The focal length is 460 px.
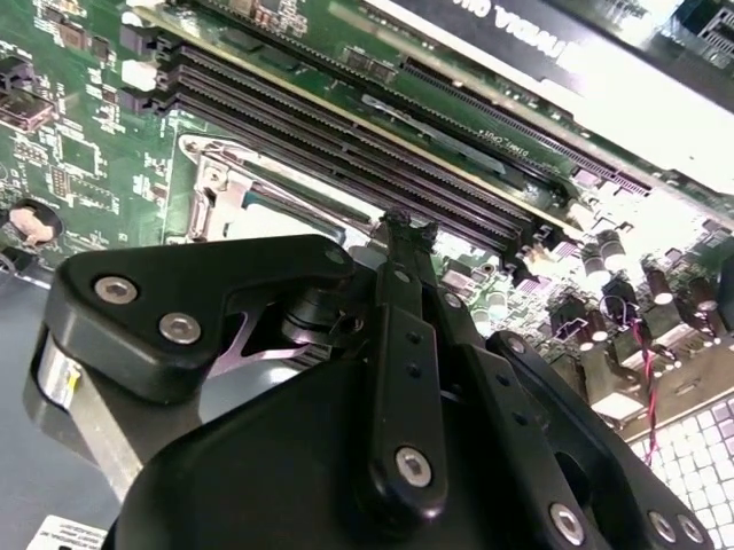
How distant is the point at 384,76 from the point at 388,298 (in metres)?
0.076

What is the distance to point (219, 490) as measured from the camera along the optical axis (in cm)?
5.5

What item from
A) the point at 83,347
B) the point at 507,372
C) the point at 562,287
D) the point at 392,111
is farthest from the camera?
the point at 562,287

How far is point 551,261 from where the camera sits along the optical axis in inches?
6.20

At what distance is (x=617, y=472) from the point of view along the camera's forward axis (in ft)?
0.282

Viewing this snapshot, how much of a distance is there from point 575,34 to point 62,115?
0.607 feet

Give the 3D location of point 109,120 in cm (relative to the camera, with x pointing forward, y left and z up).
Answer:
(17.1, 9.7, 5.8)

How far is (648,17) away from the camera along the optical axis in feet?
0.391

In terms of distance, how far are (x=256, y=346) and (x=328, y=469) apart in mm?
43

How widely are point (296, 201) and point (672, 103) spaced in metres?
0.129

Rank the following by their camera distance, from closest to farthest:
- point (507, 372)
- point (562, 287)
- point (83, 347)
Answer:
1. point (83, 347)
2. point (507, 372)
3. point (562, 287)

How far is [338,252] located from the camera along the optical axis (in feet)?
0.381

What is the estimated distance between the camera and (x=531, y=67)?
69 millimetres

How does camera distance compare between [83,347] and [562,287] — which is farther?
[562,287]

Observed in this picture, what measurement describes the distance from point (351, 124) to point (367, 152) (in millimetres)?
12

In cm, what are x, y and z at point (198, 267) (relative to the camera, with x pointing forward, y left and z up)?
(8.5, 3.1, 0.1)

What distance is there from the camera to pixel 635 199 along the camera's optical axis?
6.09 inches

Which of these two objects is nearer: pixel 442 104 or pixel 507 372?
pixel 507 372

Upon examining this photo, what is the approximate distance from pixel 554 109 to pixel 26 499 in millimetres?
231

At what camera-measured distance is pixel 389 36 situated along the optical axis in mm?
68

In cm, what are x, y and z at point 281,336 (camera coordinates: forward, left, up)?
(10.7, 2.0, -1.5)

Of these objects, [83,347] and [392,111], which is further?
[392,111]

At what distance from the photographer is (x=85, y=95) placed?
166 mm
